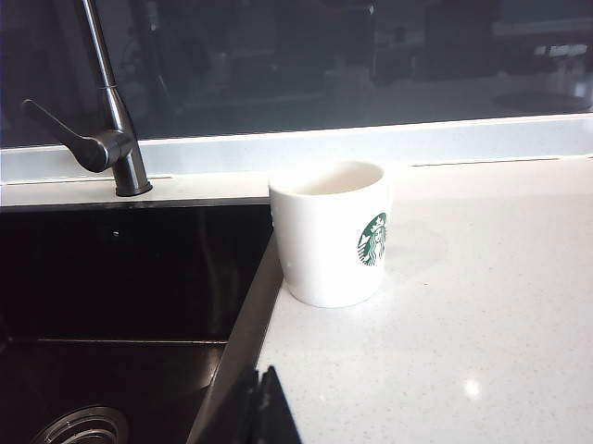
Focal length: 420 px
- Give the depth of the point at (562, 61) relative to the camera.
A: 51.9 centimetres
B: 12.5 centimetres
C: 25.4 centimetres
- A
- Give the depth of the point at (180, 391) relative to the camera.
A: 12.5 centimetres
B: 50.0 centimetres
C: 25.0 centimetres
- B
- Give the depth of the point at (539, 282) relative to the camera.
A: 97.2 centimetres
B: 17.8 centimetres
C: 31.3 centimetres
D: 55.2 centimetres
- C
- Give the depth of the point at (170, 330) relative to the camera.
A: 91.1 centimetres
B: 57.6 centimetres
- B
